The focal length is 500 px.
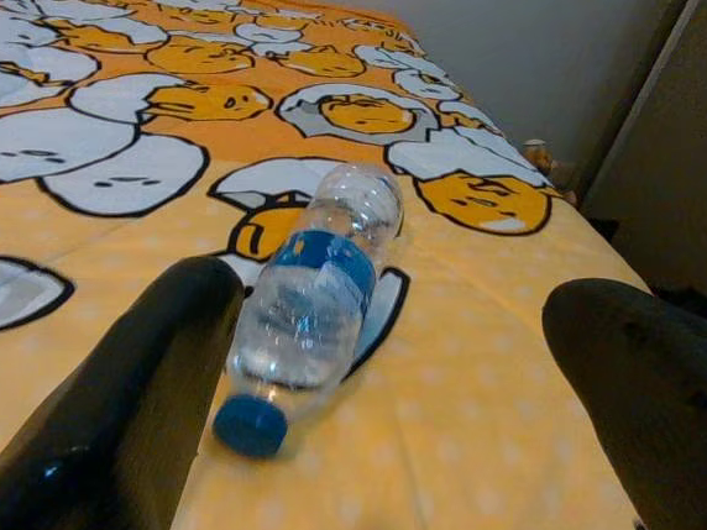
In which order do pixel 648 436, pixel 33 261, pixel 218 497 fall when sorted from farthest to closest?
pixel 33 261, pixel 218 497, pixel 648 436

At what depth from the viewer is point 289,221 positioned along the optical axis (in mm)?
360

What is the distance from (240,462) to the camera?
8.26 inches

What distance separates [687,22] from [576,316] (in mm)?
1346

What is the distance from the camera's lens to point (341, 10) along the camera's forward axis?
110.3cm

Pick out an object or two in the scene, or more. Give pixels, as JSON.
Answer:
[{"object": "clear plastic water bottle", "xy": [312, 300]}]

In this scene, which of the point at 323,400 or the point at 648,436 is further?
the point at 323,400

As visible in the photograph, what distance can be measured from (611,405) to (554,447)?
0.587 feet

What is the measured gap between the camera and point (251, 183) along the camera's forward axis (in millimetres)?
396

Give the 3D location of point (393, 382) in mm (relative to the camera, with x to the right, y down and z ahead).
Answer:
(20, 60, 257)

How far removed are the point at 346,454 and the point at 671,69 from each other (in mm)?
1293

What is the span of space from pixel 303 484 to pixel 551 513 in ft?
0.35

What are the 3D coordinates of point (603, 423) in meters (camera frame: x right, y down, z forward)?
(0.043, 0.027, 0.087)

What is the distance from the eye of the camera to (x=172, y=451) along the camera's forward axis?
0.07 meters

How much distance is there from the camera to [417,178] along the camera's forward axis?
457 millimetres

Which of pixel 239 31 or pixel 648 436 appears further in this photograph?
pixel 239 31

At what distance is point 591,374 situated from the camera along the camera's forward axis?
90 millimetres

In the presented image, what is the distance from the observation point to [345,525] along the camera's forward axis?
0.20 m
